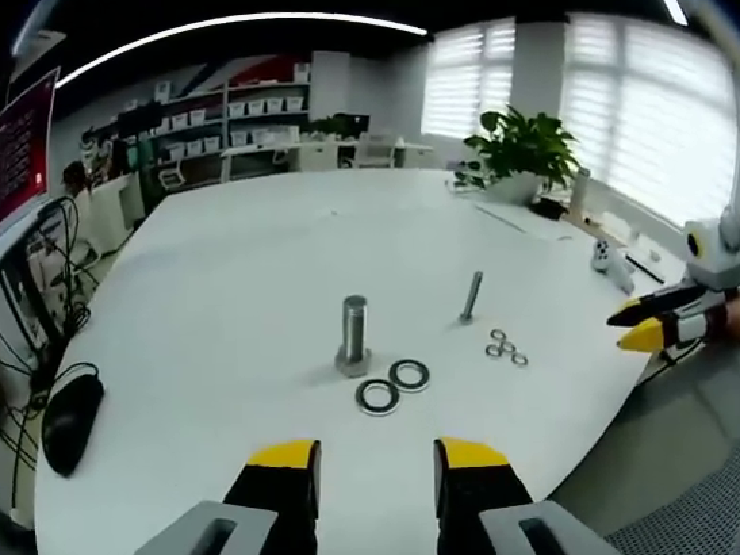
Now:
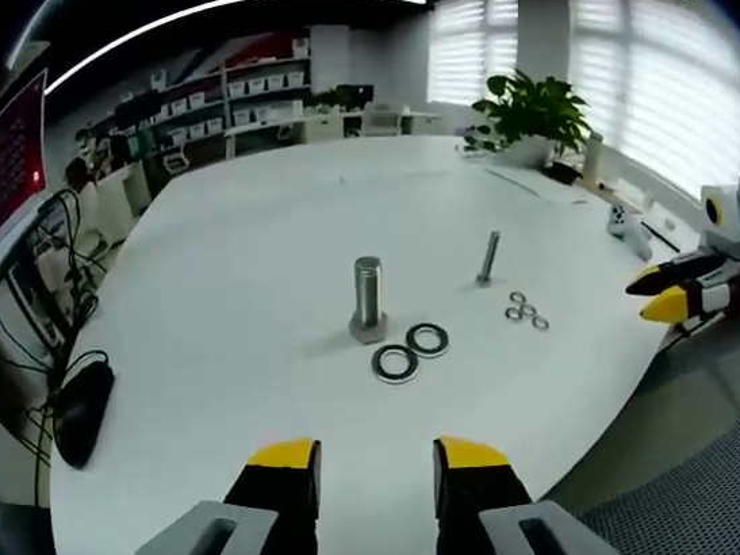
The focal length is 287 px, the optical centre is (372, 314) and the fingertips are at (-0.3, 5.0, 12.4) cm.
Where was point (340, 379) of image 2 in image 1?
[325, 410]
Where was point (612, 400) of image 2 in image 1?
[589, 431]
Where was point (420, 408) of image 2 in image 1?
[401, 439]
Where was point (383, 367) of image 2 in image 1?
[366, 400]
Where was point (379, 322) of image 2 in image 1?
[363, 358]
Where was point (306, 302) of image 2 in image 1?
[293, 335]
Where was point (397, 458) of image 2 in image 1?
[381, 484]
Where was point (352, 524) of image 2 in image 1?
[345, 543]
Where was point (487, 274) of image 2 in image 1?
[470, 312]
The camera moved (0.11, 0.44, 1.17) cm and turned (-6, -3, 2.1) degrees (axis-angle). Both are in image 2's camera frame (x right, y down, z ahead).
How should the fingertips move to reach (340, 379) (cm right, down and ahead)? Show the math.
Match in image 1: (325, 410)
Lens distortion: small
Corrected for the turn = (325, 410) rotated by (6, 3, -2.1) degrees = (344, 378)
Shift in x = 344 - 340 = 4 px, too small to triangulate
Depth ≈ 20.8 cm
Right of the camera = (x - centre x) * depth / focal length = (340 - 372) * 20.8 / 287 = -2.3 cm
Down from the camera = (y - centre y) * depth / focal length = (379 - 314) * 20.8 / 287 = 4.7 cm
From the fingertips = (right, down, depth) - fingertips = (-2.3, 4.7, 20.8) - (-0.3, 5.0, 12.4) = (-2.0, -0.3, 8.4) cm
Between the fingers? no
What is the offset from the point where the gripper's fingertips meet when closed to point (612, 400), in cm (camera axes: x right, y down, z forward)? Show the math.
Match in image 1: (589, 431)
Lens distortion: too large to triangulate
Depth ≈ 17.8 cm
Right of the camera ≈ 21.2 cm
Down from the camera ≈ 7.5 cm
From the fingertips = (right, down, depth) - fingertips = (21.2, 7.5, 17.8) - (-0.3, 5.0, 12.4) = (21.5, 2.5, 5.4) cm
Between the fingers? no
